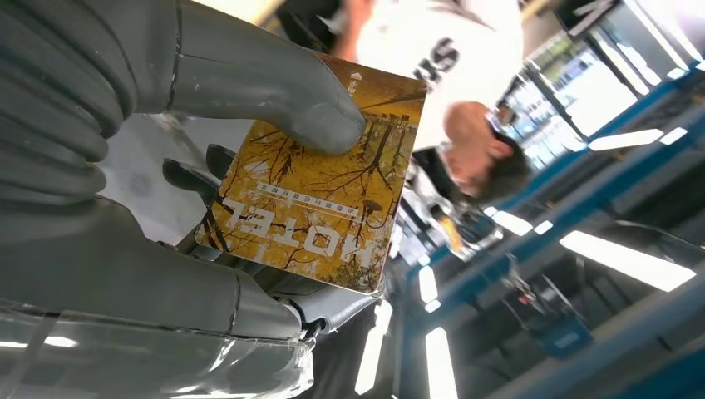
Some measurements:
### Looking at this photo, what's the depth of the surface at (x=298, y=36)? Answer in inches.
About 43.3 inches.

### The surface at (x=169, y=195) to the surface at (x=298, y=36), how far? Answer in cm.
About 83.0 centimeters.

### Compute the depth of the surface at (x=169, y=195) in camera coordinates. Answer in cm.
About 145.1 centimeters.

